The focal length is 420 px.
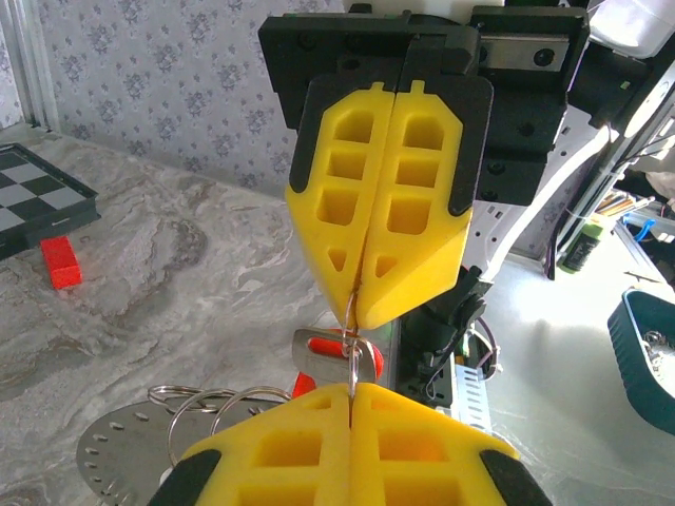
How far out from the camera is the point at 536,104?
0.456ft

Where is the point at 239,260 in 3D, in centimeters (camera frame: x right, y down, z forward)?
(-15.0, 1.0, 60.4)

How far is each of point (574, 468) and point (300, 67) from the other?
53.2 cm

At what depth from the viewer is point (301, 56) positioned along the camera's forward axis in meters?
0.137

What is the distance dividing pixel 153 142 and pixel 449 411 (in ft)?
2.379

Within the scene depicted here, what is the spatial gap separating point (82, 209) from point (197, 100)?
305 mm

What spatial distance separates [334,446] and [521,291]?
0.723 metres

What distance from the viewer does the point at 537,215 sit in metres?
0.778

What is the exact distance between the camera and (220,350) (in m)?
0.479

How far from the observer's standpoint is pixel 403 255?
10.5cm

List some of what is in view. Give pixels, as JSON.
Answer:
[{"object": "red key", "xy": [329, 346]}]

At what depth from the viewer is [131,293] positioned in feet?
1.672

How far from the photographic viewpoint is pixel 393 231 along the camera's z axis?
0.116 metres

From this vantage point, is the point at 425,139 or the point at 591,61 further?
the point at 591,61

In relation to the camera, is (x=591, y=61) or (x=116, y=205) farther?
(x=116, y=205)

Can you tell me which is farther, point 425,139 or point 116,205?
point 116,205

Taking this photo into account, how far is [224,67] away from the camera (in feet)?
2.341

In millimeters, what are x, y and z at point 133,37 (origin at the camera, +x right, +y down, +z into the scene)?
(-361, -373, 706)
